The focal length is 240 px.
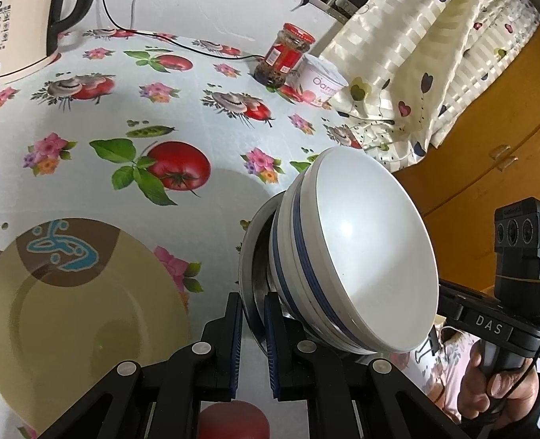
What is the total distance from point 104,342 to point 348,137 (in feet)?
1.736

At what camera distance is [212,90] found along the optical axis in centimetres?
33.2

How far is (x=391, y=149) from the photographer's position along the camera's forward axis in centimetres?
63.6

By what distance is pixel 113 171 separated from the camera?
0.188 metres

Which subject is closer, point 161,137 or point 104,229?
point 104,229

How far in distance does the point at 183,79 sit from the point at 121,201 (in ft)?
0.799

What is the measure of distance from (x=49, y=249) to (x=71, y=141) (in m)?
0.134

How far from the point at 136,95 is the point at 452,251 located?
3.674 feet

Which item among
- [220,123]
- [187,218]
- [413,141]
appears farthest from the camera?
[413,141]

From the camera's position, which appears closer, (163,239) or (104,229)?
(104,229)

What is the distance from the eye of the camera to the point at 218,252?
0.206 meters

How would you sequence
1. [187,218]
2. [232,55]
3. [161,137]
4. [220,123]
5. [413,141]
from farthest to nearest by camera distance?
1. [413,141]
2. [232,55]
3. [220,123]
4. [161,137]
5. [187,218]

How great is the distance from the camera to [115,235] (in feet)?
0.442

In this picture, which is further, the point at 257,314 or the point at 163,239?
the point at 163,239

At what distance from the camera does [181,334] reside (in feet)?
0.435

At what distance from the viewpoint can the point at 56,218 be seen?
0.141 meters

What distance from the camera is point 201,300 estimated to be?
0.176 m

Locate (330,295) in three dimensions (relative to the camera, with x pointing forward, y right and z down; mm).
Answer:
(89, 24, 29)

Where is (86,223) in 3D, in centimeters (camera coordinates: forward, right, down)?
(12.6, -11.9, 0.0)

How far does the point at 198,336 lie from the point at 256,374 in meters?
0.058

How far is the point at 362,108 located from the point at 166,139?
589 mm

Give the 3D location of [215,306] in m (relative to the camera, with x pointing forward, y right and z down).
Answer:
(0.180, -0.042, 0.068)

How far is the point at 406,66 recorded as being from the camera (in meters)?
0.556
